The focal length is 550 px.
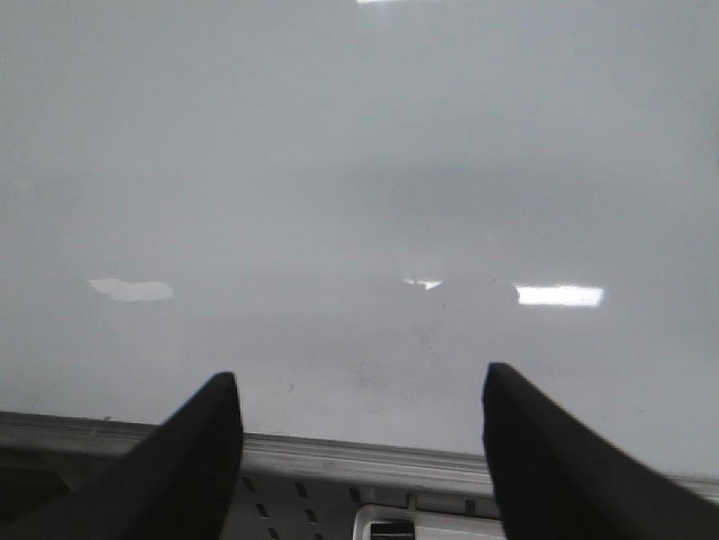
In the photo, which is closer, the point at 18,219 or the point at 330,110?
the point at 330,110

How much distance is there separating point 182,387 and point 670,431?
0.233 metres

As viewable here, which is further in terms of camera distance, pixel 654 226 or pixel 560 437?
pixel 654 226

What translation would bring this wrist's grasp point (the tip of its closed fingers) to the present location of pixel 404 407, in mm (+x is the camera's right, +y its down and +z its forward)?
(19, 40, 149)

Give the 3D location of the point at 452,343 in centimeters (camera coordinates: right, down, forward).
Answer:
(4.2, 4.0, 25.9)

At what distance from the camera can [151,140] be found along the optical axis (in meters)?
0.286

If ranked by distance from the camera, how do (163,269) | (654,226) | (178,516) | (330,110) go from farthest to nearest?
(163,269) → (330,110) → (654,226) → (178,516)

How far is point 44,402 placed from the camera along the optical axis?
30.7cm

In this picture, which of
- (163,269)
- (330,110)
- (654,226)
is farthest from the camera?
(163,269)

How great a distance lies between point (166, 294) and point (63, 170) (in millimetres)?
88

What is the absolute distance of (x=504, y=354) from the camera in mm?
255

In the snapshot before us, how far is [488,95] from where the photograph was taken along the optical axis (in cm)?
25.0

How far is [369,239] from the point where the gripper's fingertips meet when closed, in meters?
0.154

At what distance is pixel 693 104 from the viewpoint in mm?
235

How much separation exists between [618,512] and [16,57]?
348 mm

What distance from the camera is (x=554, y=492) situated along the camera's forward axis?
0.270 ft

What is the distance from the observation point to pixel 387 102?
0.260 m

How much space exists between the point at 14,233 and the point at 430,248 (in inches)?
9.03

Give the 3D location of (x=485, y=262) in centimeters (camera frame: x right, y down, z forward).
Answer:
(5.6, 0.2, 25.5)

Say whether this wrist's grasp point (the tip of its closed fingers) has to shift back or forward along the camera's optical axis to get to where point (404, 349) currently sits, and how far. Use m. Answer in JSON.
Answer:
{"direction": "forward", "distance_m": 0.147}

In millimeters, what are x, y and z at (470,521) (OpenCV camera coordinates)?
(72, 178, 375)

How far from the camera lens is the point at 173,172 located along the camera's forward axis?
284 mm

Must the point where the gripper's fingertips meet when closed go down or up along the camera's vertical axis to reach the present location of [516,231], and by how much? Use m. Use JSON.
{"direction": "up", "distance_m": 0.044}

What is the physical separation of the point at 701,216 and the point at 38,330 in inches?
13.18

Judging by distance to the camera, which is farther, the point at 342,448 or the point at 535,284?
the point at 342,448

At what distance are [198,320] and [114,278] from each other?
0.053m

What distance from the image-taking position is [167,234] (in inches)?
11.28
